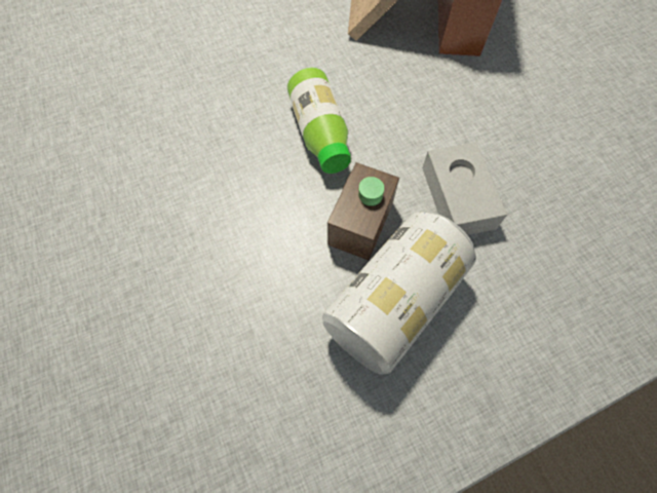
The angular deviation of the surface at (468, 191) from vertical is 90 degrees.
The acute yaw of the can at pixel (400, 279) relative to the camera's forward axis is 41 degrees.
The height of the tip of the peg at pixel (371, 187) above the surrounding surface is 0.5 inches.
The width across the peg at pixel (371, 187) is 0.8 inches.
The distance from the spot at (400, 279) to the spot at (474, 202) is 4.8 inches.
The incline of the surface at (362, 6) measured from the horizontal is 53 degrees.
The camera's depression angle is 66 degrees.
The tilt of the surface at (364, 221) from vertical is 90 degrees.
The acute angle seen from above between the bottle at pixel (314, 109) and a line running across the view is 73 degrees.
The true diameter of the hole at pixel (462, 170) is 0.9 inches.
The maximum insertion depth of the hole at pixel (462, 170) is 0.3 inches.
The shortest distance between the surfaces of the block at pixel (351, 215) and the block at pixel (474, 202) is 1.5 inches.
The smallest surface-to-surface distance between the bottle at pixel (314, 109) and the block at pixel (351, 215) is 0.7 inches.
